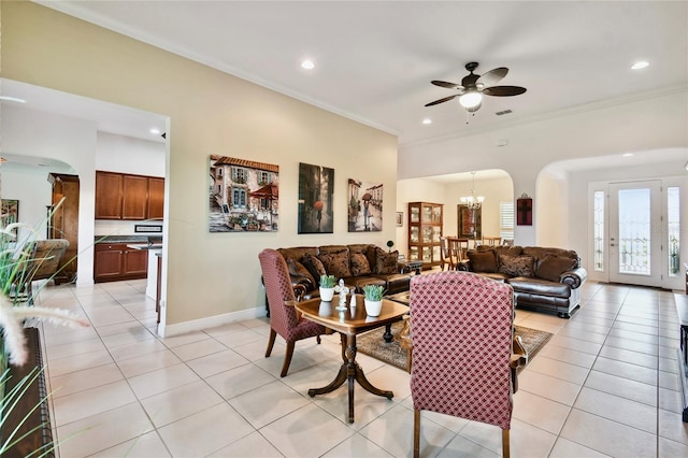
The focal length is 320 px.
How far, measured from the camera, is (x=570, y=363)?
10.6 feet

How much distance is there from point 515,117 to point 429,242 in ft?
16.3

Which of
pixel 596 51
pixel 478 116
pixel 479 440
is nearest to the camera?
pixel 479 440

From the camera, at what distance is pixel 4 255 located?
831mm

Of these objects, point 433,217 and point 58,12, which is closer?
point 58,12

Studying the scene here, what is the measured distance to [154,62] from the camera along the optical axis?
12.2ft

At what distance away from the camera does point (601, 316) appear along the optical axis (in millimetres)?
4836

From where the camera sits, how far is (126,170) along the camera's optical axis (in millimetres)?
7074

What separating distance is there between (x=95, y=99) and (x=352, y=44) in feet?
9.33

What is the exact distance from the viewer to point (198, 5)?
311cm

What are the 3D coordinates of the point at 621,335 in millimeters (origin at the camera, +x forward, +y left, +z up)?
(3996, -3508, -1350)

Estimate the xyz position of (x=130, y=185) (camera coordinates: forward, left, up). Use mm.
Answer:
(7133, 4809, 981)

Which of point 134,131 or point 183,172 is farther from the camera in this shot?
point 134,131

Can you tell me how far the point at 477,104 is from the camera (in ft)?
13.3

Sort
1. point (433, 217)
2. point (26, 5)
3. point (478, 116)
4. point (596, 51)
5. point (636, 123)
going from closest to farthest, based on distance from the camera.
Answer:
point (26, 5) < point (596, 51) < point (636, 123) < point (478, 116) < point (433, 217)

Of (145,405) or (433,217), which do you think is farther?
(433,217)

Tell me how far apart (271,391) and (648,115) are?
6470 millimetres

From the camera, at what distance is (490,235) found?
10.5 meters

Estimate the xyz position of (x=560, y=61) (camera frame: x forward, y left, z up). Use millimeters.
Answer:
(4008, -2743, 2117)

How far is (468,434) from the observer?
7.11 feet

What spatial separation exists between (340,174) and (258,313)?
9.12ft

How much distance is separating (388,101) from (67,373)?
17.6 feet

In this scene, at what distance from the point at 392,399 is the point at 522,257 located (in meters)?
4.40
